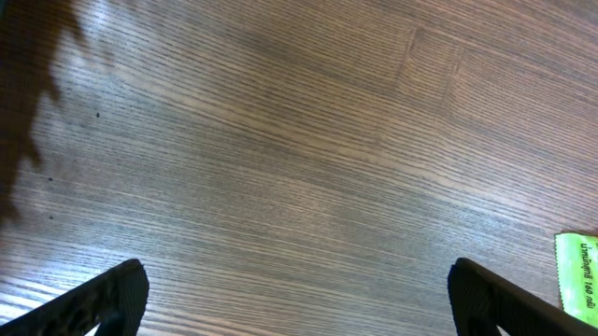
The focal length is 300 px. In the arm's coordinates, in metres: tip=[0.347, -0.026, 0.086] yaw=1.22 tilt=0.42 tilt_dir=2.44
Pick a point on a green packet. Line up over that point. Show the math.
Green packet: pixel (576, 245)
Where the gripper would land: (274, 211)
Gap right in the picture ≈ 0.225 m
Gap up in the picture ≈ -0.030 m
Picture right, in the arm's axes = (cos(yaw), sin(yaw)) = (cos(1.22), sin(1.22)) = (0.344, 0.939)
Picture up, in the arm's axes = (-sin(yaw), cos(yaw)) = (-0.939, 0.344)
Move = gap right × picture right + gap up × picture up = 0.225 × (0.344, 0.939) + (-0.030) × (-0.939, 0.344) = (0.106, 0.201) m
Goal = tip + move = (0.347, -0.026) + (0.106, 0.201) = (0.453, 0.175) m
Length of the move = √(0.106² + 0.201²) = 0.227 m
Lined up to begin with (within 0.02 m)? 0.227 ≥ 0.02, so no
